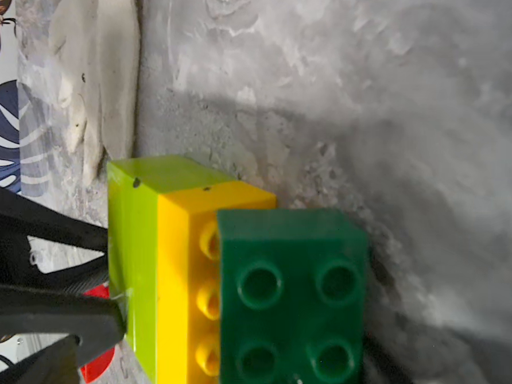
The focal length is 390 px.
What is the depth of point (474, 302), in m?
0.07
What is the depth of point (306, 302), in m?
0.08
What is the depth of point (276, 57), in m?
0.11
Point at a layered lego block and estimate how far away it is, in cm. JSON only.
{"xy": [293, 253], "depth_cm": 7.9}
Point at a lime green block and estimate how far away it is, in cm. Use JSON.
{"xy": [128, 258], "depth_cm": 13.5}
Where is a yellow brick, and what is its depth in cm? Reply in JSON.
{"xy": [186, 208], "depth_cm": 9.6}
